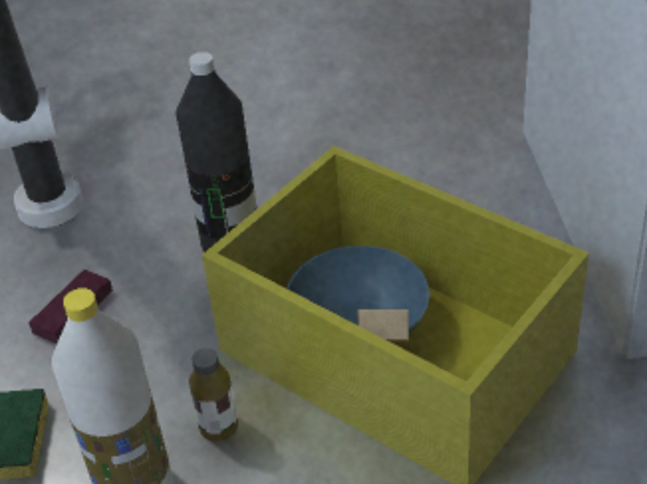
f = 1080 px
is the surface at (515, 133) more distant from the lens than the block at (54, 310)
(yes/no)
Answer:
Yes.
the depth at the bottle at (215, 151) in feet? Answer in a sentence.
Answer:
It's about 4.6ft away.
Tell me the distance from the viewpoint to the surface at (542, 171). Report lengths in feet. Tell me briefly.
Answer:
Roughly 5.4ft from the viewpoint.
